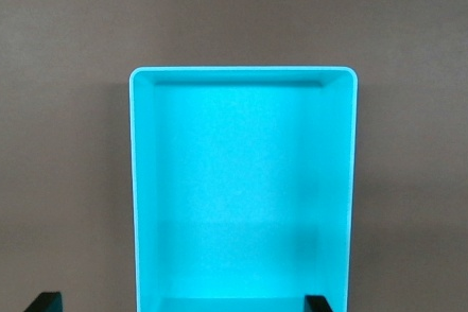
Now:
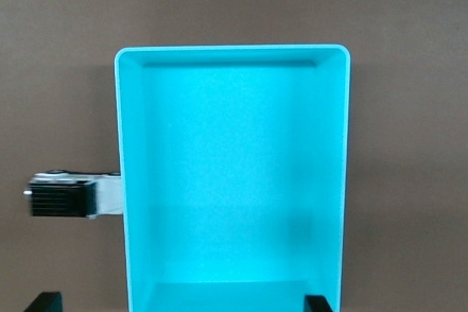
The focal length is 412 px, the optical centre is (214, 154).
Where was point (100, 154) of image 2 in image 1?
[111, 170]
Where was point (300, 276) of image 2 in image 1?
[306, 292]
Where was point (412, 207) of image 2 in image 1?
[416, 225]
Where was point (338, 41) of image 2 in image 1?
[344, 64]
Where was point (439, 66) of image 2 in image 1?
[443, 88]
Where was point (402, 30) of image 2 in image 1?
[407, 53]
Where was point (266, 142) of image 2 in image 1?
[274, 160]
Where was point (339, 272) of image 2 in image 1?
[345, 288]
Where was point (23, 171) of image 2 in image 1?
[35, 185]
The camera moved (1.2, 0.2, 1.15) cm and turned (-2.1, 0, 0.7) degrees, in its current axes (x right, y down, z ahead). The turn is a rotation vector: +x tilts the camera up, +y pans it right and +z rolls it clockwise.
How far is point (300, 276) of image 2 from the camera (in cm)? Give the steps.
Match in image 1: (306, 292)
Lens distortion: small
Corrected for the turn = (306, 292) rotated by (2.1, 0, -0.7) degrees = (307, 274)
Shift in x = 307 - 300 = 7 px, too small to triangulate
Depth: about 55.1 cm
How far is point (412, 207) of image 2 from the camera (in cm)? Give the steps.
Match in image 1: (416, 225)
Lens distortion: small
Corrected for the turn = (416, 225) rotated by (2.1, 0, -0.7) degrees = (416, 207)
Shift in x = 416 - 412 = 4 px, too small to triangulate
Depth: about 53.3 cm
